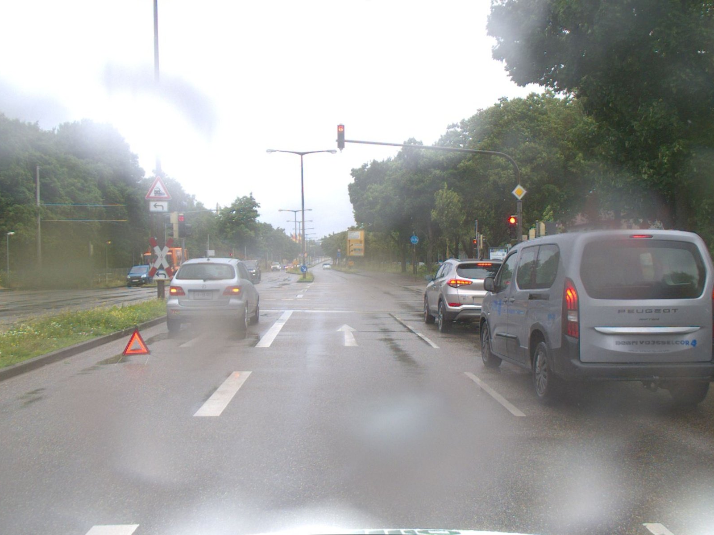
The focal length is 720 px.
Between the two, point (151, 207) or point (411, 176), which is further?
point (411, 176)

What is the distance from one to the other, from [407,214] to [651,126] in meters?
46.5

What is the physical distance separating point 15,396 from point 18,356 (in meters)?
2.34

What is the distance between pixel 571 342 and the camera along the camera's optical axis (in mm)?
7198

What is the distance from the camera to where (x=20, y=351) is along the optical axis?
10880 mm

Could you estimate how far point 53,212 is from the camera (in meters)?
78.1

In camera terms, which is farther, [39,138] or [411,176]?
[39,138]

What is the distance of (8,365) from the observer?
9.89 metres

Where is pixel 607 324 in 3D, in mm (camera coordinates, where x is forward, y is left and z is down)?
(7187, -2504, 544)

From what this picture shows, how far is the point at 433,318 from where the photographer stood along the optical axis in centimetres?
1580

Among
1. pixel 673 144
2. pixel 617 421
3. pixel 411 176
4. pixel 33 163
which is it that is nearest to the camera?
pixel 617 421

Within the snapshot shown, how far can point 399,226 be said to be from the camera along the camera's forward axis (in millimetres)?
75009

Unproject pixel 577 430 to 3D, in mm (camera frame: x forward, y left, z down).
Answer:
(7066, -2170, 1524)

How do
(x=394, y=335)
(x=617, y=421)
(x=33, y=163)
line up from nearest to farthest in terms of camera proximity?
(x=617, y=421) → (x=394, y=335) → (x=33, y=163)

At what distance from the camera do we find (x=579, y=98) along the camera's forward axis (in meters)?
19.3

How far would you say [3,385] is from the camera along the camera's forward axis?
920 cm

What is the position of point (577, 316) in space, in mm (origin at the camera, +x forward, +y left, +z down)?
(7222, -2217, 472)

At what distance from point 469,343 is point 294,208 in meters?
42.8

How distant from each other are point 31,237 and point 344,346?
211 ft

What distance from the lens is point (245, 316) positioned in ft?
53.1

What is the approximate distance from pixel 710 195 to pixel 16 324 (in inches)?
606

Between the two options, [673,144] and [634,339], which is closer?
[634,339]

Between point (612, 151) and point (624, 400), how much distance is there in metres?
12.4
